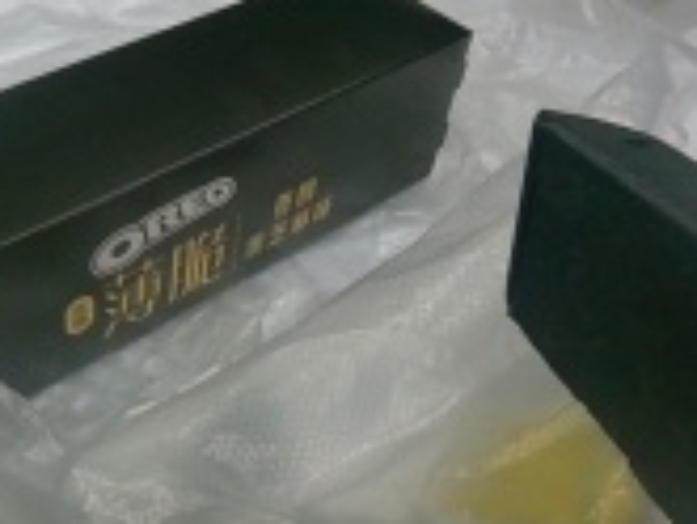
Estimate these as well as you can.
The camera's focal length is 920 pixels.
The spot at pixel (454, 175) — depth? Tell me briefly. From where the picture was taken, the spot at pixel (454, 175) is about 293 millimetres away.
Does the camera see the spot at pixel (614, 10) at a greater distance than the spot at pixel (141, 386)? yep
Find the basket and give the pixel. No basket in view, so I can't say.
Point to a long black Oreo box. (192, 179)
